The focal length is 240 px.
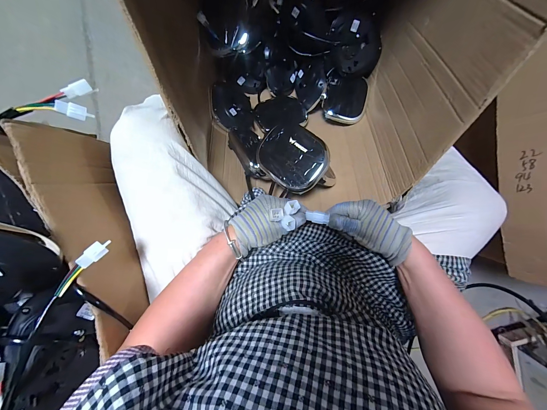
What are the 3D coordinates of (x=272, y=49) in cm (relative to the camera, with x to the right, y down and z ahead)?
(-0.3, -40.4, 61.4)

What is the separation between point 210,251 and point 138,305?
0.433 feet

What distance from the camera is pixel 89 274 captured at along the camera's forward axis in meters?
0.280

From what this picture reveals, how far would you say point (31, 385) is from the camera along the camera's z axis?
25.4 centimetres

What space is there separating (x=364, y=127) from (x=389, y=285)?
0.408 m

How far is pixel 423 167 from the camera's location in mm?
404

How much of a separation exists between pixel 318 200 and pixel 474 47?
0.351 meters

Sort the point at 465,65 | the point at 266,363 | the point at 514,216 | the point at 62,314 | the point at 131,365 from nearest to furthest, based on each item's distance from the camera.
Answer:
the point at 131,365, the point at 266,363, the point at 62,314, the point at 465,65, the point at 514,216

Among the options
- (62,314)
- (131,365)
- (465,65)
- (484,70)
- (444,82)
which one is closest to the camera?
(131,365)

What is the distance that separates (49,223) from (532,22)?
56.3cm

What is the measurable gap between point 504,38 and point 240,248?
1.385ft

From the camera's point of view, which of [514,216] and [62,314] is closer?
[62,314]

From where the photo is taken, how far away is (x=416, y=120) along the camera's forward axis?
0.446 meters

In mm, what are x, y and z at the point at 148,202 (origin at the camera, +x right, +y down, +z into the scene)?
(-180, -3, 340)

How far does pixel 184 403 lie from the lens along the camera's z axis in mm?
181

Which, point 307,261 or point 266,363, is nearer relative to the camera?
point 266,363

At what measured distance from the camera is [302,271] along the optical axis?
12.68 inches

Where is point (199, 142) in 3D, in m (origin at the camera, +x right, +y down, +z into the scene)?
(-0.134, -0.114, 0.428)

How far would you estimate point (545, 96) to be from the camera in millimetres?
453

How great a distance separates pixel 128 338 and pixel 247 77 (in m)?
0.666

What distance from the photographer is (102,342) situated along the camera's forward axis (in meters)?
0.278

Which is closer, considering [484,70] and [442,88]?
[484,70]

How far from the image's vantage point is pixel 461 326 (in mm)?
290
